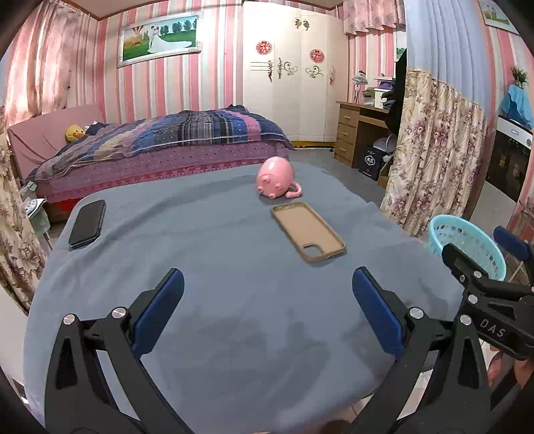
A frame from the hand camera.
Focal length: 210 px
* **width of the pink pig-shaped mug at pixel (x=275, y=177) in scene:** 0.08 m
* **the black phone at pixel (x=93, y=208)/the grey bed cover at pixel (x=267, y=342) closer to camera:** the grey bed cover
* **closer to camera (the white wardrobe at pixel (x=290, y=88) vs the light blue basket at pixel (x=442, y=223)):** the light blue basket
